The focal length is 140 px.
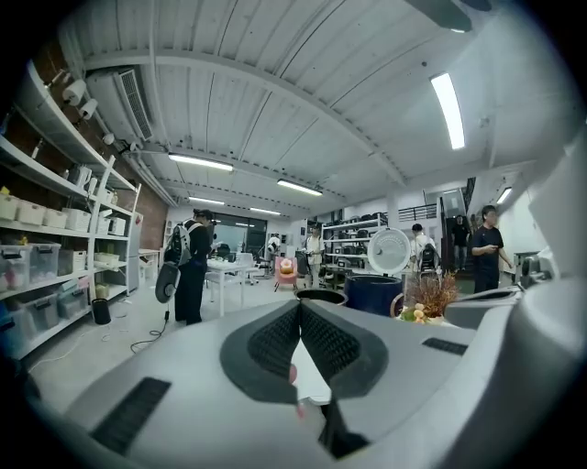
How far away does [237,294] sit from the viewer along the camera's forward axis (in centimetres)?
275.3

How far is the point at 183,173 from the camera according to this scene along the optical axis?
293.0 centimetres

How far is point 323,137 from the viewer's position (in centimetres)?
196.4

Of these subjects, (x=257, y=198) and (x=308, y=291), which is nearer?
(x=308, y=291)

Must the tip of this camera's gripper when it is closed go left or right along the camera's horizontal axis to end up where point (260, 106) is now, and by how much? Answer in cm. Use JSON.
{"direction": "left", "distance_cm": 49.5}

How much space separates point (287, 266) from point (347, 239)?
69.68 inches

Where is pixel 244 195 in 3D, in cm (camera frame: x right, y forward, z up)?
(-183.2, 455.8, 131.0)

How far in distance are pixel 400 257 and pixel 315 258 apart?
2438 mm

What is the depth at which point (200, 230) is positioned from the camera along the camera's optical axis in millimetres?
1311

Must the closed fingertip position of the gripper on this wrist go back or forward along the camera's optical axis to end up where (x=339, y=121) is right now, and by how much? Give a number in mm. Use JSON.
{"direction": "forward", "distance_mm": 1345}

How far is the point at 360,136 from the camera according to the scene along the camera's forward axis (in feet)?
5.56

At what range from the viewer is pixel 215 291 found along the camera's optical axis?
8.862ft

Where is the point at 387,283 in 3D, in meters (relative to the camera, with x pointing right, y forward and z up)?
(0.361, 0.480, -0.202)

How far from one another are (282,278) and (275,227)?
263.8cm

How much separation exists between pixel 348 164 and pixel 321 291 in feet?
9.01

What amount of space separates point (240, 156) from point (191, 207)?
3.66 metres

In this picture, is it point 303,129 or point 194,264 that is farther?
point 303,129

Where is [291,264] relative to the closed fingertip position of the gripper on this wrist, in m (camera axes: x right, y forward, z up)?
(-0.171, 3.627, -0.803)

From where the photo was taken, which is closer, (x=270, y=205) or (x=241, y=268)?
(x=241, y=268)

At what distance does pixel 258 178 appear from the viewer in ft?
11.07

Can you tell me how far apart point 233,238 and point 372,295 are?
5307 mm

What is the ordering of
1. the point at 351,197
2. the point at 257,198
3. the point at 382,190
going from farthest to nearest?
1. the point at 257,198
2. the point at 351,197
3. the point at 382,190

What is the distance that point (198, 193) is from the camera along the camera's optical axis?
412.0 centimetres

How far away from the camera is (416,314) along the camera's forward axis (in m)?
0.34

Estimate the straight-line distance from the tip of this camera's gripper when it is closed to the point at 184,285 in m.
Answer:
1.72

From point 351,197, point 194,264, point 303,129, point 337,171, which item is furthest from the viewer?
point 351,197

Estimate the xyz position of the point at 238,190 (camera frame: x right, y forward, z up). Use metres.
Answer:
(-1.881, 4.110, 1.375)
